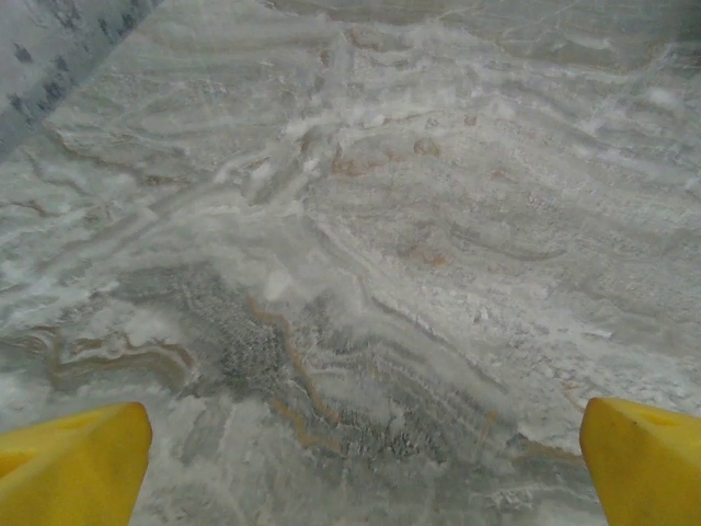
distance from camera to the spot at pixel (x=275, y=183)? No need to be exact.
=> Around 22cm.
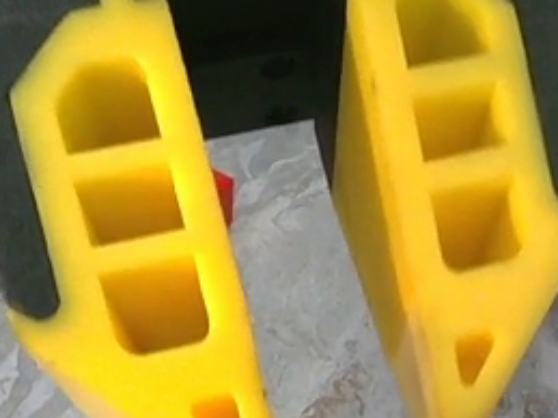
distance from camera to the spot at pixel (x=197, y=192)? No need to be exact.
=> Around 10cm.
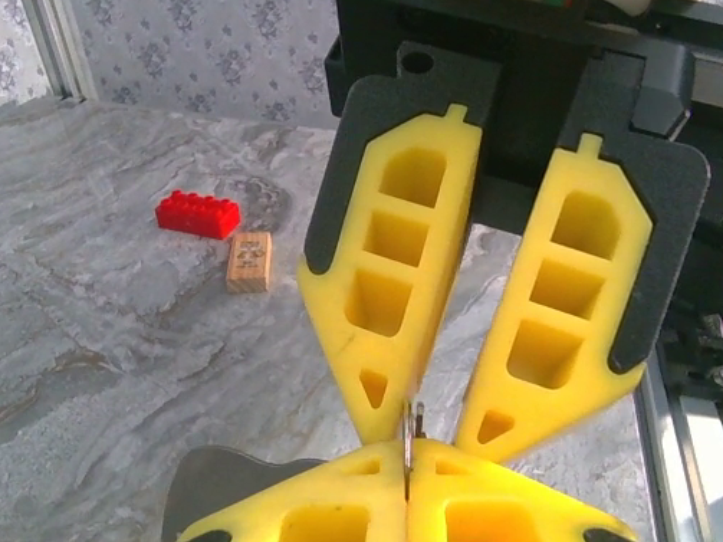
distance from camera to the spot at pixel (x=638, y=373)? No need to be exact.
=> Around 9cm.
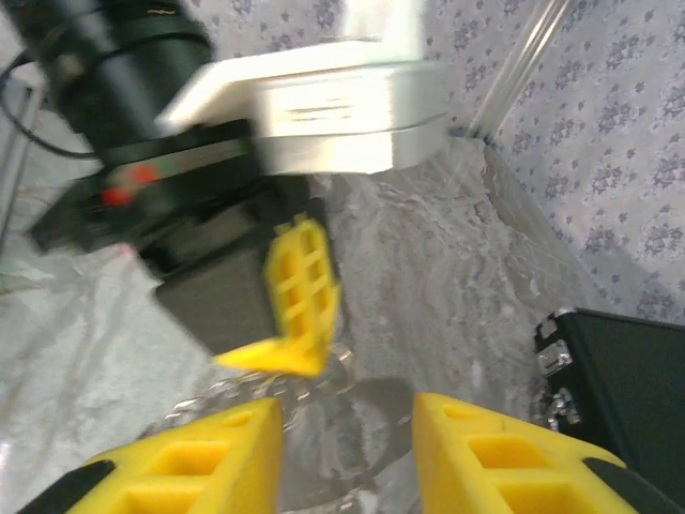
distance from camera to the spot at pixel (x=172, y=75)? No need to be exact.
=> Around 13cm.
